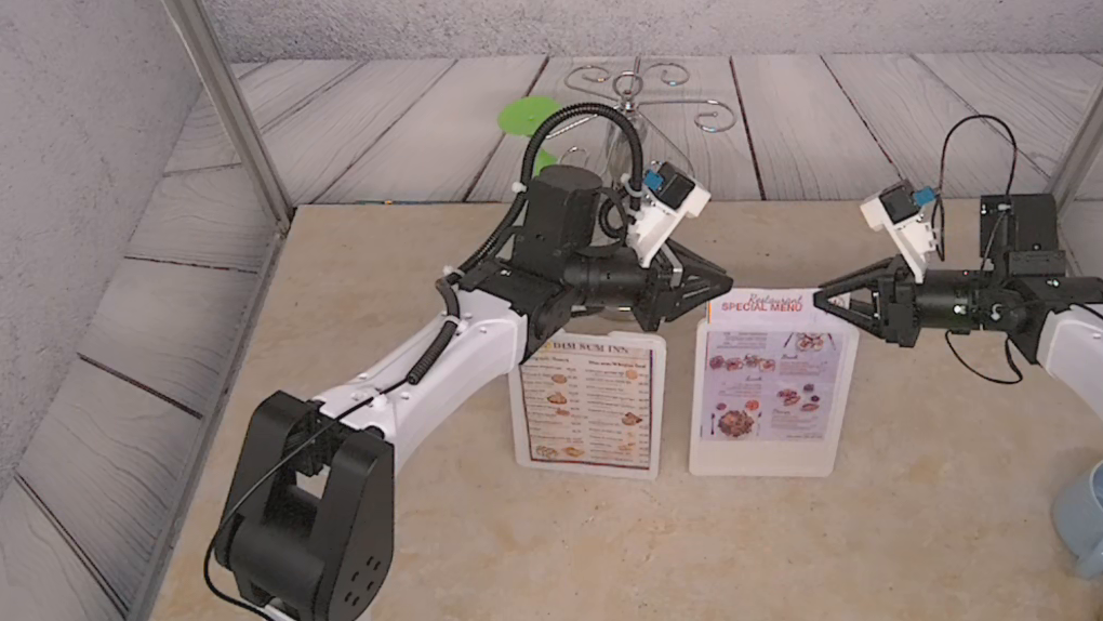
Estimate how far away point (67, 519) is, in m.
0.79
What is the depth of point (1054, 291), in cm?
65.1
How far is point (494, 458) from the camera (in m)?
0.97
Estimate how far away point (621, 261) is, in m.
0.75
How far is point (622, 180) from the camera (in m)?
0.74
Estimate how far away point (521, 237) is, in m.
0.70
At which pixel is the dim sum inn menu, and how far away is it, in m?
(589, 400), 0.883 m
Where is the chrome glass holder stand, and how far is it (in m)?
(629, 91), 0.910 m
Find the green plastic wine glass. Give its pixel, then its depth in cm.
(520, 119), 94.0 cm
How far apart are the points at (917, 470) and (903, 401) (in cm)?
9.0
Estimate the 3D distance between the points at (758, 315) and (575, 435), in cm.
25.6
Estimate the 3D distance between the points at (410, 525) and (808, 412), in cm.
46.4
